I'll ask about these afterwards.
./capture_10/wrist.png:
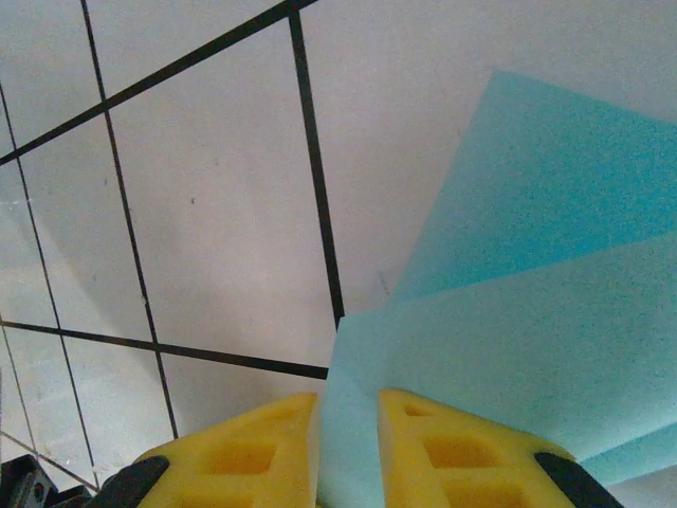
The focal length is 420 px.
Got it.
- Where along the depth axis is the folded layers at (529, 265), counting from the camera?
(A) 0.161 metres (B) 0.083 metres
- B
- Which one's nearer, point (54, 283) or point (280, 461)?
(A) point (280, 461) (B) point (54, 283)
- A
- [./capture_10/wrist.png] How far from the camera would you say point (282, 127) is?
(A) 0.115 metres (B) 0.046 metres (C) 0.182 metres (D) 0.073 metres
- A
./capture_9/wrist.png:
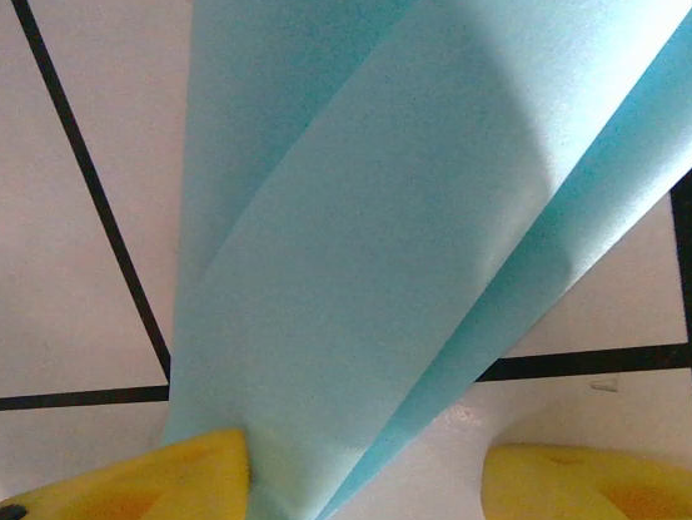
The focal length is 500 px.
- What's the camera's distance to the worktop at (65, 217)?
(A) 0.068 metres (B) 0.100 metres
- B
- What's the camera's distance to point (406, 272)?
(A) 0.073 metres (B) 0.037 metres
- A
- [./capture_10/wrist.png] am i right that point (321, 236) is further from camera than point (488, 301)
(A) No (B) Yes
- B
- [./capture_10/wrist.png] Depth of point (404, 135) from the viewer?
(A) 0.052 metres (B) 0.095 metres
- B
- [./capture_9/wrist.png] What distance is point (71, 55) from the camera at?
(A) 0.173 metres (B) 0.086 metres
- B
